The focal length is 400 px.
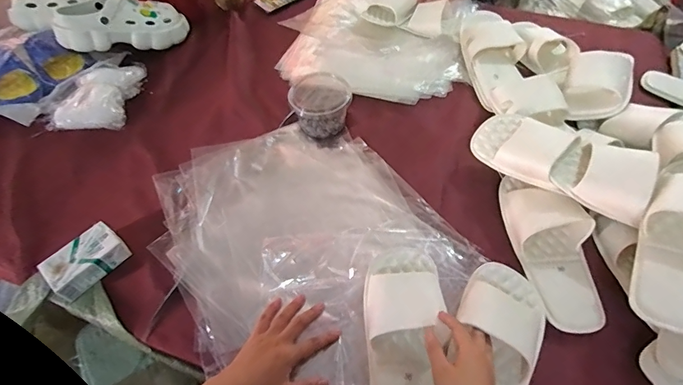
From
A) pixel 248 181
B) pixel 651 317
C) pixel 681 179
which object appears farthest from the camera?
pixel 248 181

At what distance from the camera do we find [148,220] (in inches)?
27.00

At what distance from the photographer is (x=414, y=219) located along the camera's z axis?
663 mm

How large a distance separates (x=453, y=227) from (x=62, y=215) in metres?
0.668

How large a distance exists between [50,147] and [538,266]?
888mm

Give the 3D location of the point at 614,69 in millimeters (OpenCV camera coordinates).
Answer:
(507, -227, 743)

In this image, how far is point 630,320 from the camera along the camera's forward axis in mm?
531

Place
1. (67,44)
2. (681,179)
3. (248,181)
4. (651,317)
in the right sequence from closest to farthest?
1. (651,317)
2. (681,179)
3. (248,181)
4. (67,44)

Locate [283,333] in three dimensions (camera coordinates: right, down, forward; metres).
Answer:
(-0.078, 0.190, 0.542)

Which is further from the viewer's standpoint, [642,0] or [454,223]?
[642,0]

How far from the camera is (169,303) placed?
587 millimetres

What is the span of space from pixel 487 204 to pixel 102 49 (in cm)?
84.7

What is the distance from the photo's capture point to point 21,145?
76.7 cm

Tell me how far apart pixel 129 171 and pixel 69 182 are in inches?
4.30

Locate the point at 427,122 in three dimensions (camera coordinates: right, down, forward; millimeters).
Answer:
(164, -135, 766)

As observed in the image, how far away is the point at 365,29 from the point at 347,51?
11.5 cm

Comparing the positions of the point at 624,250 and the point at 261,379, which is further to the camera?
the point at 624,250

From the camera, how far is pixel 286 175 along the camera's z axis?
2.340ft

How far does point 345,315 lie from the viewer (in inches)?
22.59

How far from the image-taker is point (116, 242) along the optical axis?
0.624 meters

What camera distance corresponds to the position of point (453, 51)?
850 millimetres

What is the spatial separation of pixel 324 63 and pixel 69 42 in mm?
530

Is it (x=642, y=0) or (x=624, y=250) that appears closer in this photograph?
(x=624, y=250)
